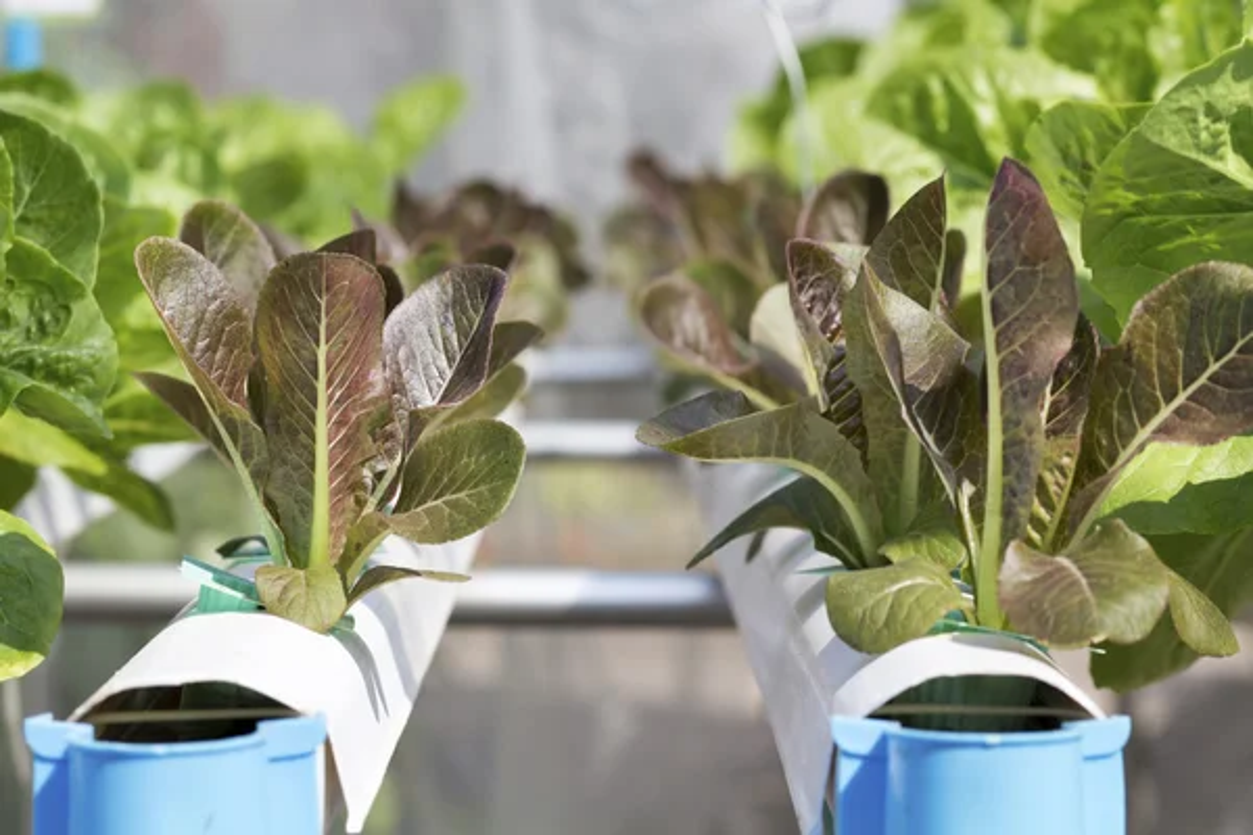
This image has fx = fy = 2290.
Q: Does the green lettuce plant located at x=337, y=399 measure less than 20 cm from side to side?
A: yes
Q: Roughly how long would you say the green leaf located at x=1020, y=353 is? Answer in a sentence.
A: I'd guess 15.7 cm.
Q: What depth would a depth sensor at the camera report for the green lettuce plant located at x=337, y=399? Tell me briefly.
A: Around 85.3 cm.
Q: Roughly how far is the green leaf located at x=1020, y=353 from the green lettuce plant located at x=337, y=399 in the actual scene? Tell me briefly.
A: Close to 25.1 cm.
